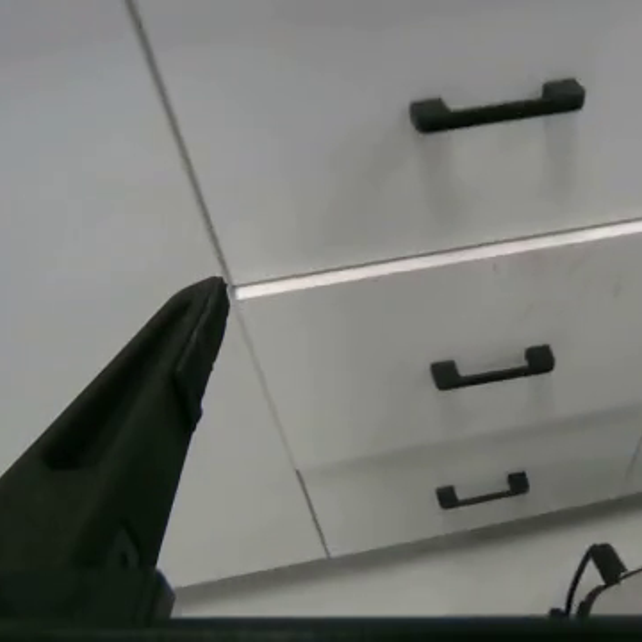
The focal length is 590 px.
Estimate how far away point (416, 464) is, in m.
0.578
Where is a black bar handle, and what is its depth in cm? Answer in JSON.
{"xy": [519, 480], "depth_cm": 63.4}
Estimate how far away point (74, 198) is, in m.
0.337
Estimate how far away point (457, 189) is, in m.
0.386
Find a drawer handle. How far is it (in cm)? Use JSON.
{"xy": [562, 91], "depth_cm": 34.2}
